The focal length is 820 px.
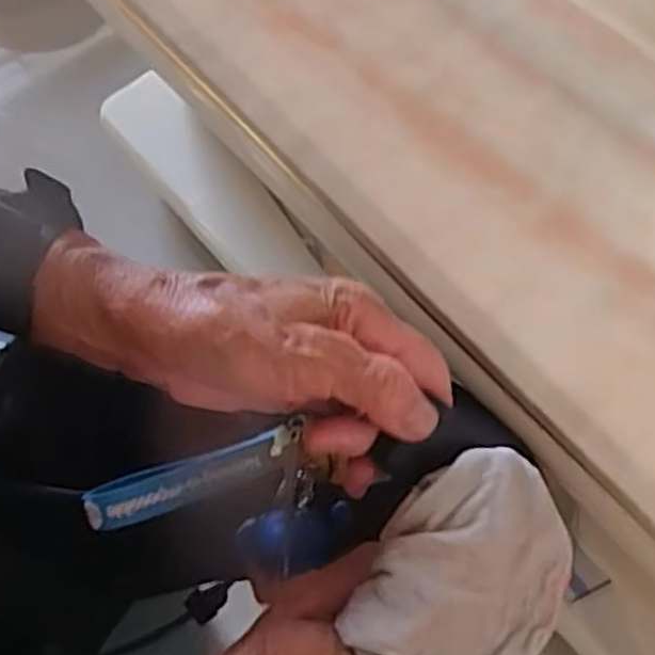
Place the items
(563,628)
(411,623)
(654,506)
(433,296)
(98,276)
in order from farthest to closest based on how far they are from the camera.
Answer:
1. (563,628)
2. (433,296)
3. (654,506)
4. (98,276)
5. (411,623)

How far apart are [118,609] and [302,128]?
292mm

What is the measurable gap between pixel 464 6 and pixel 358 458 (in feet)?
1.091

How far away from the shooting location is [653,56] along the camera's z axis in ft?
1.613

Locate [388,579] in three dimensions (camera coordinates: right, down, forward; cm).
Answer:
(2.2, 9.1, 29.4)

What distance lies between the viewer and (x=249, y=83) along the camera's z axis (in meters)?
0.513

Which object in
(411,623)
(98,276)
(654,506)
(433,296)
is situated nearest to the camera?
(411,623)

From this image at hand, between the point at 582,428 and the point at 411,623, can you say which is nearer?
the point at 411,623

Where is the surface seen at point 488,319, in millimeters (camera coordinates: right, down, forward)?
(87, -4, 441)

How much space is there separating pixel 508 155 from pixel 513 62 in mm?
70

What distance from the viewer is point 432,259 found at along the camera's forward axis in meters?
0.455

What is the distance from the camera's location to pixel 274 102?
505 mm

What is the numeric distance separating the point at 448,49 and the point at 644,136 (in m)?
0.132

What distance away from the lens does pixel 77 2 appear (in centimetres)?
129.6

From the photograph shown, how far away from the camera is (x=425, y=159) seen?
1.564ft

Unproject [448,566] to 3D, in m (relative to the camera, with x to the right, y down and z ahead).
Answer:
(0.044, 0.086, 0.292)

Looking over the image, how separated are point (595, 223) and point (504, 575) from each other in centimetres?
23.0

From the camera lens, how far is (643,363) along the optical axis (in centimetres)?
41.3

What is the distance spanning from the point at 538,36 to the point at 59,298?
34.4 cm

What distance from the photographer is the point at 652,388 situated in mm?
406

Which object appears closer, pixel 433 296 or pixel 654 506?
pixel 654 506

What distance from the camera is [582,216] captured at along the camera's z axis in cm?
45.4

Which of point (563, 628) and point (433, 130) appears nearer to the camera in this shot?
point (433, 130)
